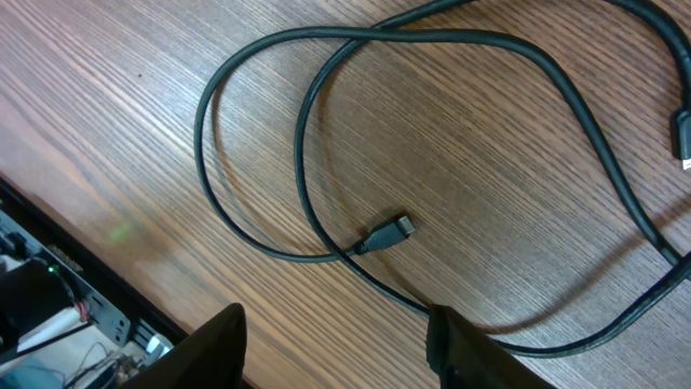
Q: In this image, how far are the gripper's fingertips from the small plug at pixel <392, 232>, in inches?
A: ~4.8in
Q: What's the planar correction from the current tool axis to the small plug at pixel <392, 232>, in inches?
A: right: 1.2in and down: 1.5in
